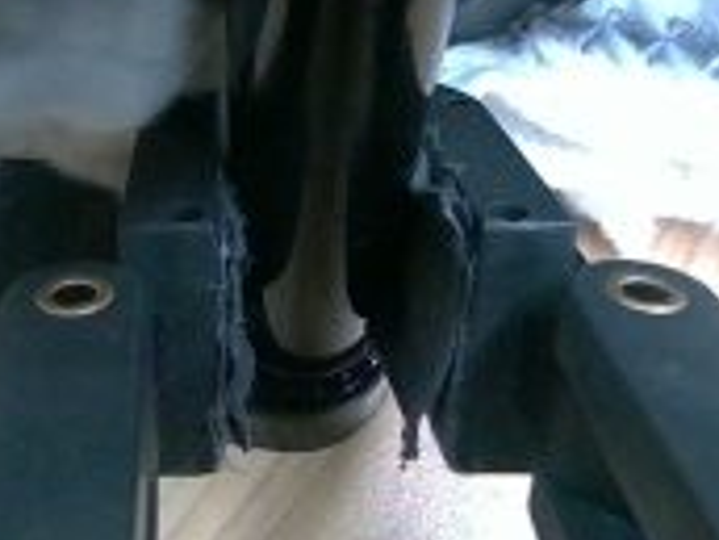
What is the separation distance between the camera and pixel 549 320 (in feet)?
0.270

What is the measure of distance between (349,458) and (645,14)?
0.073 metres

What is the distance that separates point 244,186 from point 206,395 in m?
0.020

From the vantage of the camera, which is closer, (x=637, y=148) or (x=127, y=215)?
(x=127, y=215)

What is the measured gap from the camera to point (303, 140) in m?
0.075

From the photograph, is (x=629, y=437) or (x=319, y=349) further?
(x=319, y=349)

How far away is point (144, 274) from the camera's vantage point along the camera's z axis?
77 millimetres

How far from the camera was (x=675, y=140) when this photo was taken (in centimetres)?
13.0

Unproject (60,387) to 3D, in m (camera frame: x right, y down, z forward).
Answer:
(-0.021, 0.008, 0.063)

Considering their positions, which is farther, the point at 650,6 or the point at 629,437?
the point at 650,6

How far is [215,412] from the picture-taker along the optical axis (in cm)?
8.5

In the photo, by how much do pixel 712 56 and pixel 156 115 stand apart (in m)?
0.081

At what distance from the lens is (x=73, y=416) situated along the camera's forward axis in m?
0.060

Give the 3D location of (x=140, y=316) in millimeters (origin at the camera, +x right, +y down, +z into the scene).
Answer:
(-17, 4, 71)

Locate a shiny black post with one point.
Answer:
[340, 98]

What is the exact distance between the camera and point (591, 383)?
0.072 metres

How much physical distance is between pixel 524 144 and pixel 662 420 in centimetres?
7.5

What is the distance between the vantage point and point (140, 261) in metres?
0.076
